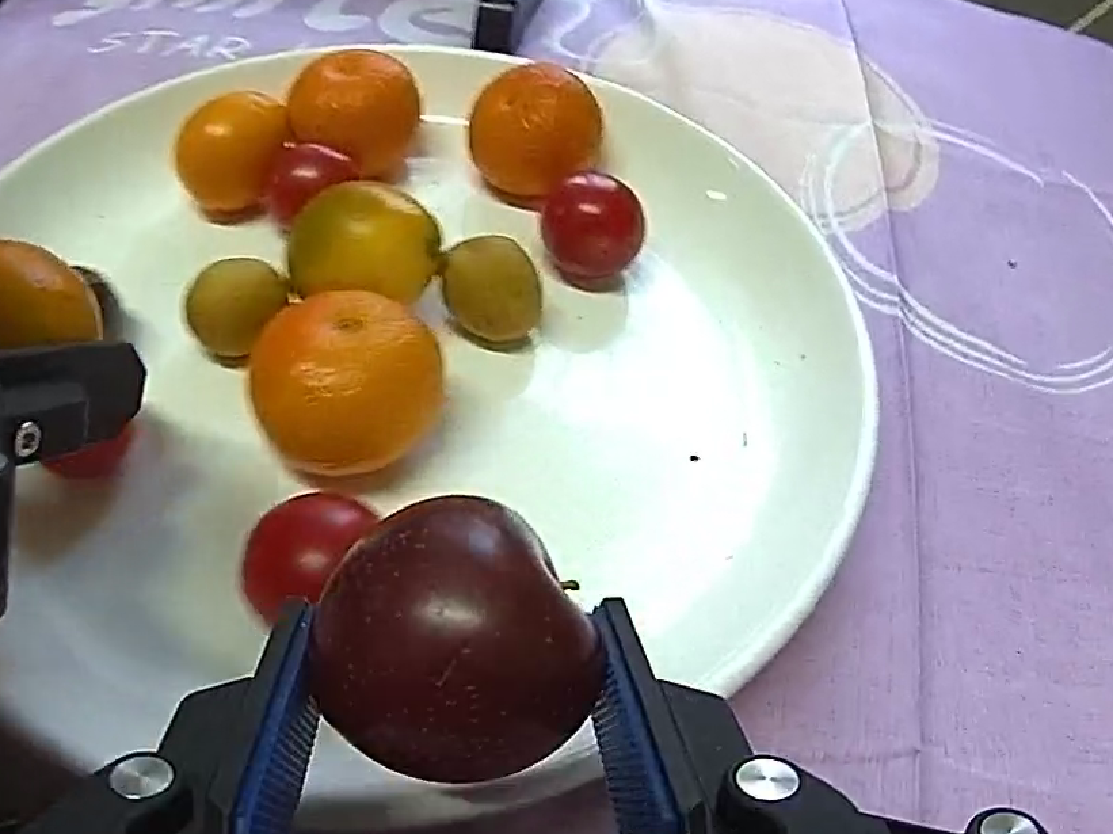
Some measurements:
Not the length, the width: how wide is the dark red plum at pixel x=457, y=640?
35mm
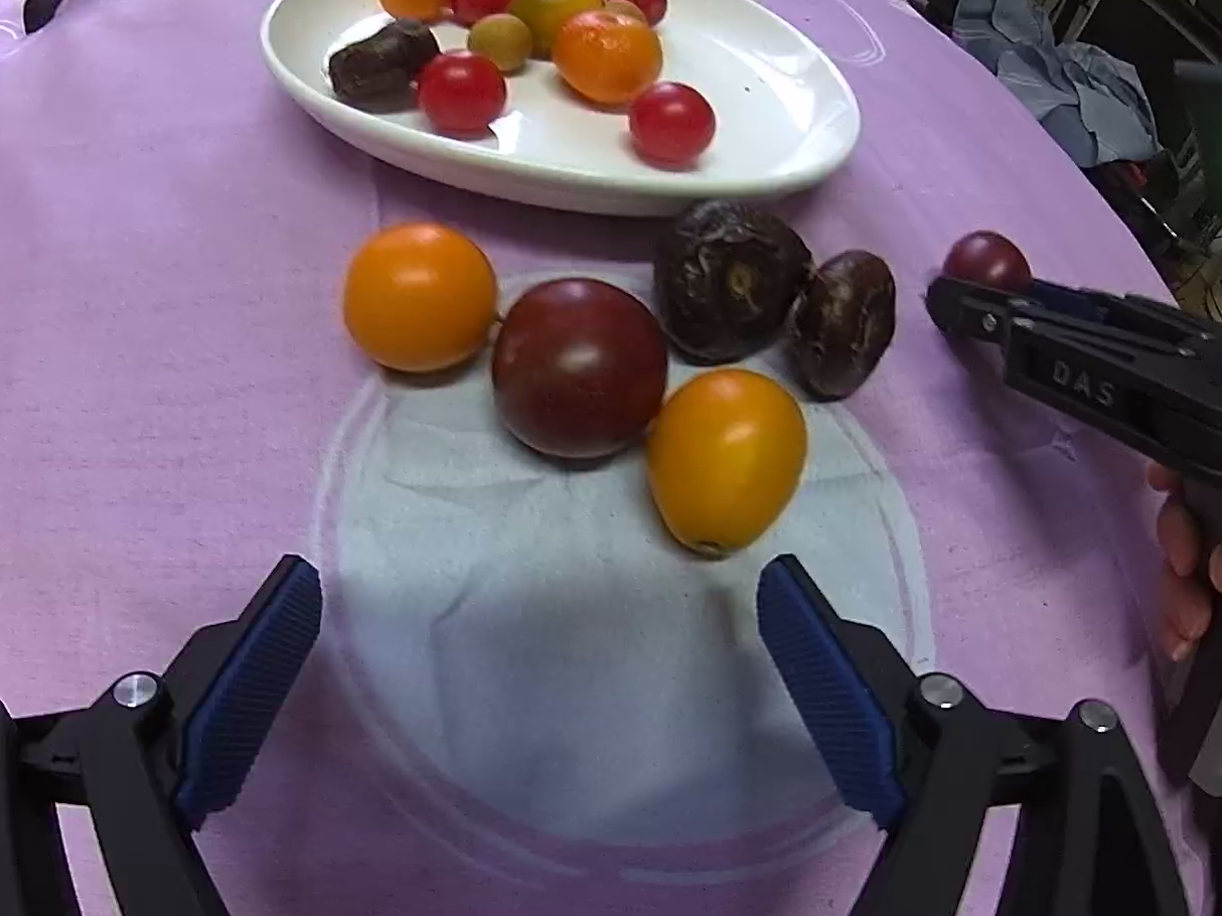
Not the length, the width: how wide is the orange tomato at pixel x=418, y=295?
38mm
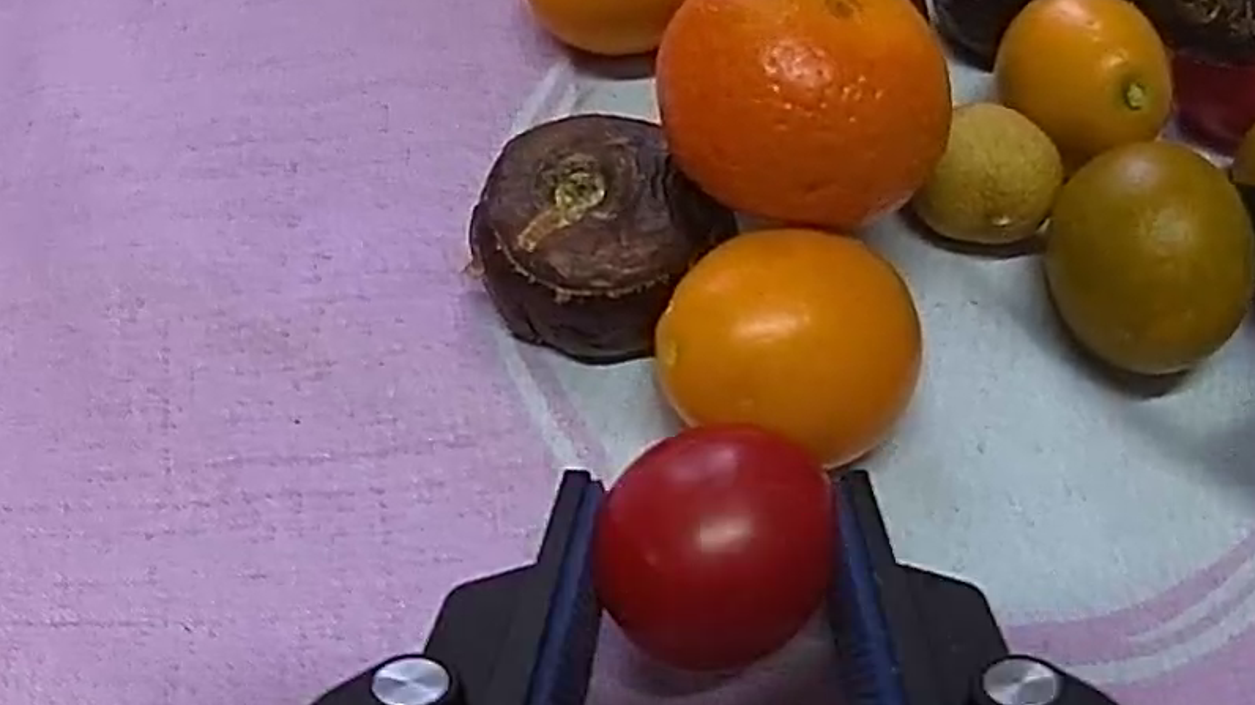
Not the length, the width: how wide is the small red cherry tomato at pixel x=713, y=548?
28mm
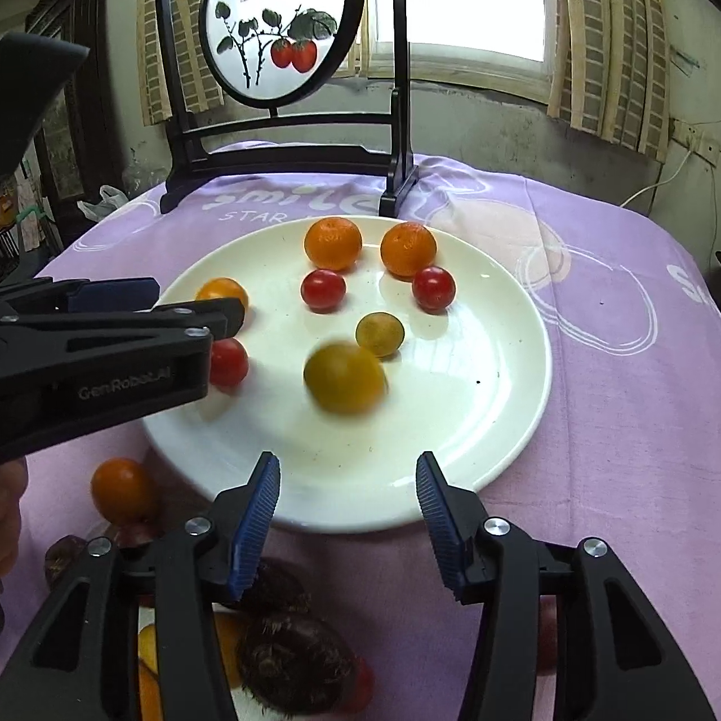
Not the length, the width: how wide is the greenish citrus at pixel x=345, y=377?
45mm
